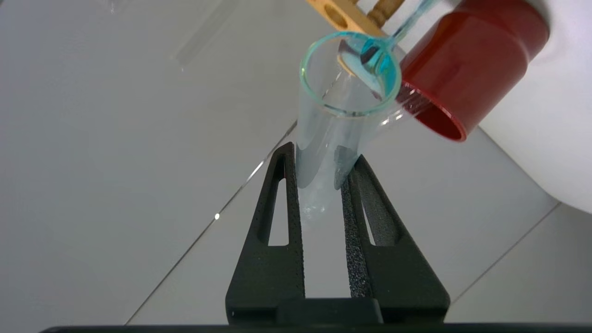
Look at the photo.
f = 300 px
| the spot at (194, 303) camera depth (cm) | 52 |
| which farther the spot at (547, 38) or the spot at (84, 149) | spot at (84, 149) |
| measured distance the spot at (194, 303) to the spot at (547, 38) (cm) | 57 |
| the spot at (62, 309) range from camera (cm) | 51 |
